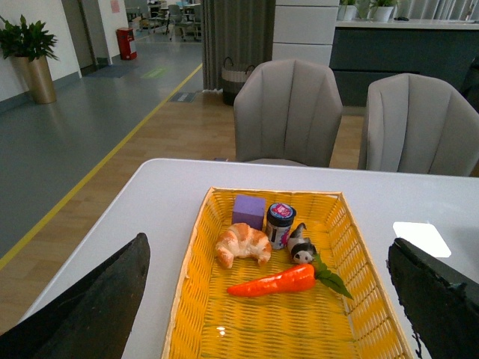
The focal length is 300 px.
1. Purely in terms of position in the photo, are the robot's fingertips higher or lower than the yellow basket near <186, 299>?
higher
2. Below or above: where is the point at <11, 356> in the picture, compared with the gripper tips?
below
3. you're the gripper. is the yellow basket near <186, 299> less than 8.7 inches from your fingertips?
no
